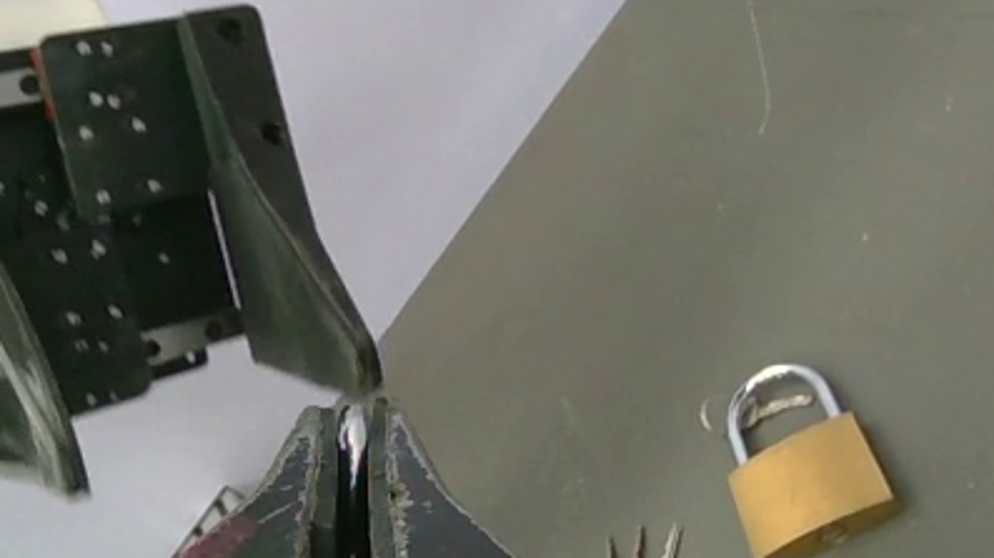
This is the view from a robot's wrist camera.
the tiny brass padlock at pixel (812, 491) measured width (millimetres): 63
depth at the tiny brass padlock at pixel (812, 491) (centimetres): 43.3
